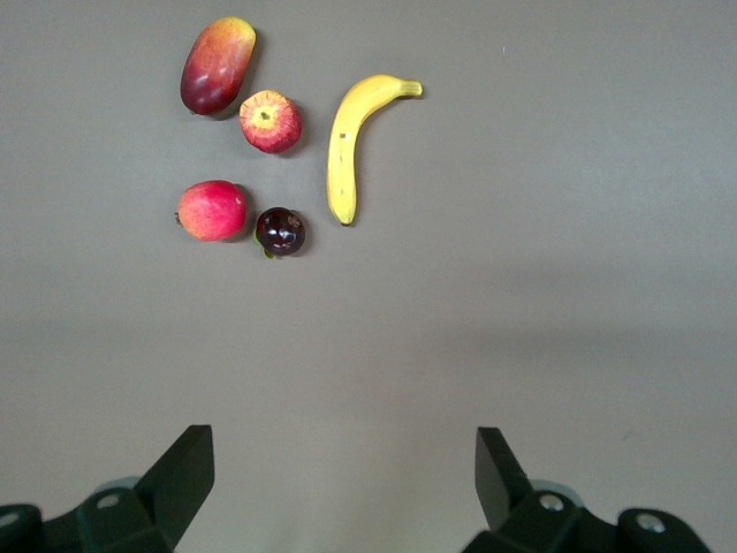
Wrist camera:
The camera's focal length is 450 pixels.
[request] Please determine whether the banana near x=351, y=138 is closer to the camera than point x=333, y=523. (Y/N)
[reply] Y
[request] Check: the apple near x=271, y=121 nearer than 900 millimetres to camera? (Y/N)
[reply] Y
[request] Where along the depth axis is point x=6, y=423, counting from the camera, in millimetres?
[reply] It's about 652 millimetres away.
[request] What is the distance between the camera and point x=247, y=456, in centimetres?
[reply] Roughly 63.8 centimetres.
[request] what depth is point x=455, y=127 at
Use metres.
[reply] Close to 0.554 metres.
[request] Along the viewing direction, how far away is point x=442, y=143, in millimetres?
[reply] Approximately 558 millimetres.
